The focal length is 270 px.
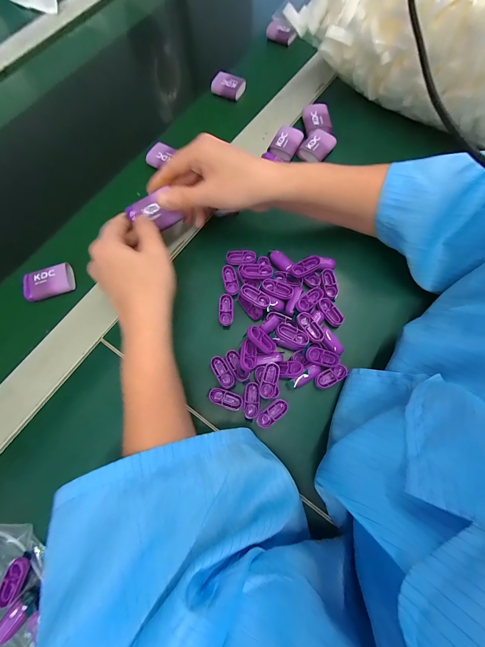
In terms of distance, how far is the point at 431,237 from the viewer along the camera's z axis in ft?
0.81

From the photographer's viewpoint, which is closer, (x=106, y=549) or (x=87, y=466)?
(x=106, y=549)

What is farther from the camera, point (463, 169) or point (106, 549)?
point (463, 169)

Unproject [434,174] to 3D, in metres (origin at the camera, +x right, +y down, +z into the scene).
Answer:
(0.170, -0.132, 0.235)

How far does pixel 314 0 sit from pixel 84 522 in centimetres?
54.9

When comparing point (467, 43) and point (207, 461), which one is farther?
point (467, 43)

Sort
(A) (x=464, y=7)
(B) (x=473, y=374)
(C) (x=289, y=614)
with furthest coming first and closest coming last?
(A) (x=464, y=7) → (B) (x=473, y=374) → (C) (x=289, y=614)

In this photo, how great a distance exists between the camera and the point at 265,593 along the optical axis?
0.14 m

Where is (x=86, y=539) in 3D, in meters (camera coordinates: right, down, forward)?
(-0.094, 0.130, 0.160)

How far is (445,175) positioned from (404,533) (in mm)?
270

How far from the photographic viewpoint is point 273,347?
0.885 feet

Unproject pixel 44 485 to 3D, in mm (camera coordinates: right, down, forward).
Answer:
(-226, 184, 304)

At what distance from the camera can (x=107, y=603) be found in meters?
0.14

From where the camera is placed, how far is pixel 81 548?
158mm

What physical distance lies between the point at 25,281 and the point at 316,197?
1.067 ft

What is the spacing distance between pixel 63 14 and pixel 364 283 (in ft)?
2.26

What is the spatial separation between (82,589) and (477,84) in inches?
20.89

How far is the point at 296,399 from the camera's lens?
27.7 cm

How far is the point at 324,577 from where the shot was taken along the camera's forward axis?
17.4 centimetres

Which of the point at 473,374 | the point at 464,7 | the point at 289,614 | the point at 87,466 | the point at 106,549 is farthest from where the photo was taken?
the point at 87,466

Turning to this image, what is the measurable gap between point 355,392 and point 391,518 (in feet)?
0.36

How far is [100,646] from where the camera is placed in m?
0.14

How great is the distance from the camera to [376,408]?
226 mm
